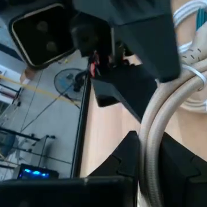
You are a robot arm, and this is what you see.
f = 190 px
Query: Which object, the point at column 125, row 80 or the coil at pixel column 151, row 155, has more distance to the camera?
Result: That would be the point at column 125, row 80.
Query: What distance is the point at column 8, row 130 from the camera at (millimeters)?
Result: 3115 mm.
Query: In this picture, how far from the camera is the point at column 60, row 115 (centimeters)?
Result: The point at column 60, row 115 sits about 336.5 cm away.
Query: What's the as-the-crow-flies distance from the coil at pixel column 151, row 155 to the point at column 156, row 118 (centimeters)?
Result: 1.8 cm
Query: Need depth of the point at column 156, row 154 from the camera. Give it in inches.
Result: 3.4 in or so.
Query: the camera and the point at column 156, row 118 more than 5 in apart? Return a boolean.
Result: False
